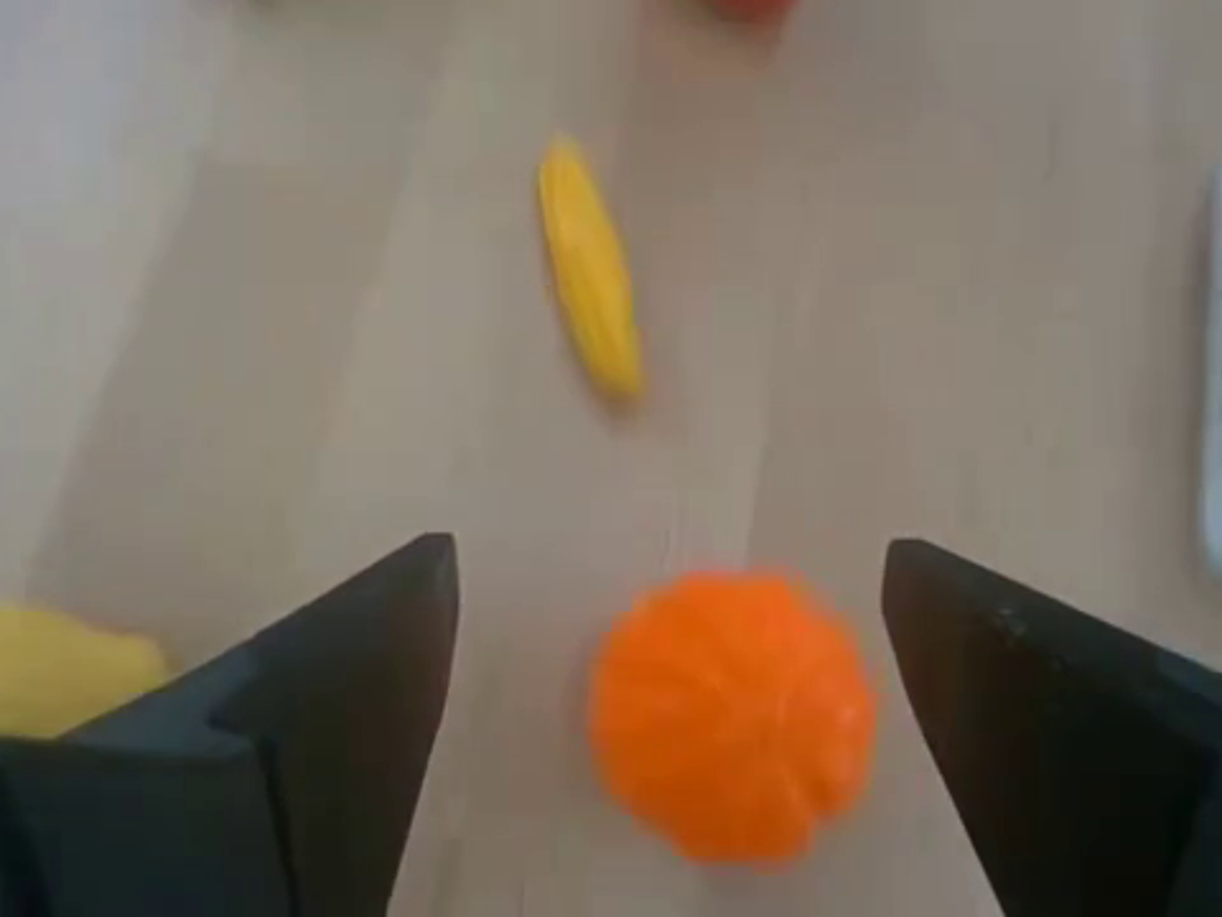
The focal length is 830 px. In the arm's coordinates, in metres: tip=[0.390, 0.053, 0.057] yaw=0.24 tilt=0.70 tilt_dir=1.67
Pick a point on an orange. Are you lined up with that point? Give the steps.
Orange: pixel (737, 714)
Where the gripper would land if lowered vertically: (617, 633)
Gap right in the picture ≈ 0.018 m
Gap up in the picture ≈ -0.014 m
Picture right, in the arm's axes = (cos(yaw), sin(yaw)) = (cos(0.24), sin(0.24)) = (0.971, 0.238)
Picture up, in the arm's axes = (-sin(yaw), cos(yaw)) = (-0.238, 0.971)
Move = gap right × picture right + gap up × picture up = 0.018 × (0.971, 0.238) + (-0.014) × (-0.238, 0.971) = (0.021, -0.009) m
Target = tip + move = (0.390, 0.053) + (0.021, -0.009) = (0.411, 0.044) m
Distance to move = √(0.021² + (-0.009)²) = 0.023 m
Lined up (within 0.02 m)? 0.023 ≥ 0.02, so no
